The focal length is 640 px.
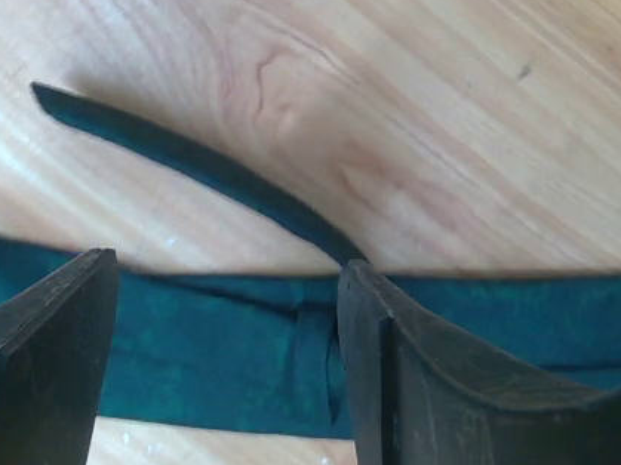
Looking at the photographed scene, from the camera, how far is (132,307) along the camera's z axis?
23.6cm

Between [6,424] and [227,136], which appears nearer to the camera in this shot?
[6,424]

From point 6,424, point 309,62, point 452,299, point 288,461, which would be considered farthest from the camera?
point 288,461

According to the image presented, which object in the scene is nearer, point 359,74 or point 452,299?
point 359,74

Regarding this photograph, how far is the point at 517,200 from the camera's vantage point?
22.7 centimetres

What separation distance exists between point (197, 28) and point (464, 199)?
0.109m

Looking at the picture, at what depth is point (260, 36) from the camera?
20.8cm

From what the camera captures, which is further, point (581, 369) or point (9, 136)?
point (581, 369)

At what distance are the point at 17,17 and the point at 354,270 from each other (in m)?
0.156

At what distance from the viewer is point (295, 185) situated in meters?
0.226

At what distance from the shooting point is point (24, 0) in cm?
20.4

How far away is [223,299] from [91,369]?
11.0 cm

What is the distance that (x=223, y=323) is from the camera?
0.779ft

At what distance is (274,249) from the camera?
23.5 centimetres

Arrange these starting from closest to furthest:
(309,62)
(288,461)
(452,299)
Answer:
(309,62) → (452,299) → (288,461)

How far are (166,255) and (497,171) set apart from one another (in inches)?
4.80

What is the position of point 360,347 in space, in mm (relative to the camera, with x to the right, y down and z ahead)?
(9, 20, 118)

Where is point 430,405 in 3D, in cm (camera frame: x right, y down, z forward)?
(1.3, 1.9, 7.5)

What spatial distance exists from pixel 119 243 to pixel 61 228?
0.90 inches

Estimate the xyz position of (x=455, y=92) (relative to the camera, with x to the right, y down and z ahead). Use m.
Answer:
(0.048, -0.047, 0.214)

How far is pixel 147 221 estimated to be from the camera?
0.232m

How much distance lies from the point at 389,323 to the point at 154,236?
0.151 m

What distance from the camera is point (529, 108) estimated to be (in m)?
0.215
